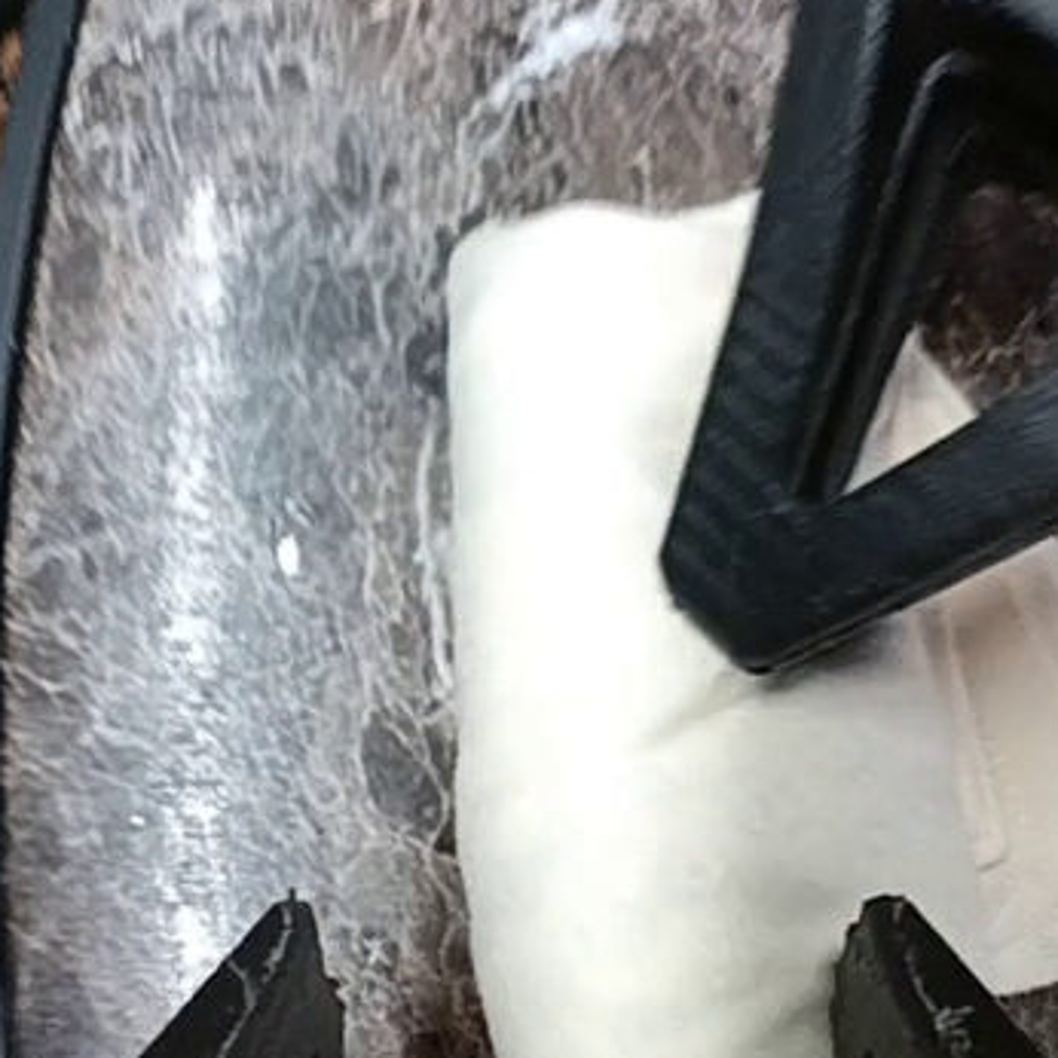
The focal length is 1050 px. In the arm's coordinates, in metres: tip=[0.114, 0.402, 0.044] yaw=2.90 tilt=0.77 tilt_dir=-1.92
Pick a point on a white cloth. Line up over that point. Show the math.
White cloth: at (680, 821)
Going straight down, the gripper lands at: (583, 998)
Gap right in the image ≈ 0.009 m
Gap up in the image ≈ 0.019 m
Image right, in the arm's axes = (cos(yaw), sin(yaw)) = (cos(2.90), sin(2.90)) = (-0.971, 0.239)
Image up, in the arm's axes = (-sin(yaw), cos(yaw)) = (-0.239, -0.971)
Move = gap right × image right + gap up × image up = 0.009 × (-0.971, 0.239) + 0.019 × (-0.239, -0.971) = (-0.013, -0.016) m
Goal = tip + move = (0.114, 0.402) + (-0.013, -0.016) = (0.101, 0.386) m
Length of the move = √((-0.013)² + (-0.016)²) = 0.021 m
Already lined up (within 0.02 m)? 0.021 ≥ 0.02, so no
